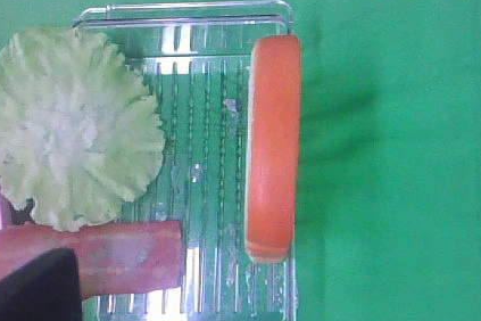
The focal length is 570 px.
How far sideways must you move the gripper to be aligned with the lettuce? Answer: left by 12.7 centimetres
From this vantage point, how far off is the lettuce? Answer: approximately 32.2 centimetres
